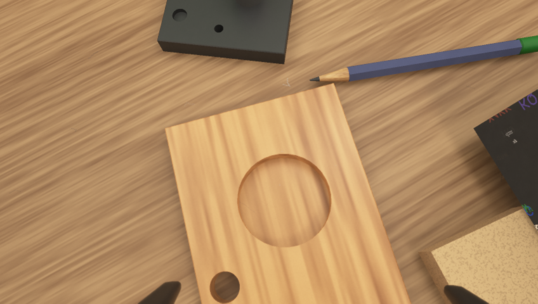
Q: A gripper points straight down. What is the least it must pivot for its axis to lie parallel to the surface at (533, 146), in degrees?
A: 13°
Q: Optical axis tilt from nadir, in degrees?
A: 16°
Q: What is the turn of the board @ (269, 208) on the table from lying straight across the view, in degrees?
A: 75°
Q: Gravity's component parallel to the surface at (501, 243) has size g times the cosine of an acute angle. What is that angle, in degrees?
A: 90°
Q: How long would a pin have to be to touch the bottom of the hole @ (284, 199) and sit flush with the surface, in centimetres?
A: 0.9 centimeters
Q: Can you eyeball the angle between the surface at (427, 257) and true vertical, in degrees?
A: 0°
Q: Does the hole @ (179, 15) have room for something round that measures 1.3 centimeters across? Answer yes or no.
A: no
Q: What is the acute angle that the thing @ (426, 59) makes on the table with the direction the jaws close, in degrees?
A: 10°
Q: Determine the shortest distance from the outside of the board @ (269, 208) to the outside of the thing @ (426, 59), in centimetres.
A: 0.6 centimeters
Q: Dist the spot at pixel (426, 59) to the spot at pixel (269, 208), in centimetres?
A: 12.4 centimeters
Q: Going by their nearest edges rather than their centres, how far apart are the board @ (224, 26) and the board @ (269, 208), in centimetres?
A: 2.6 centimeters
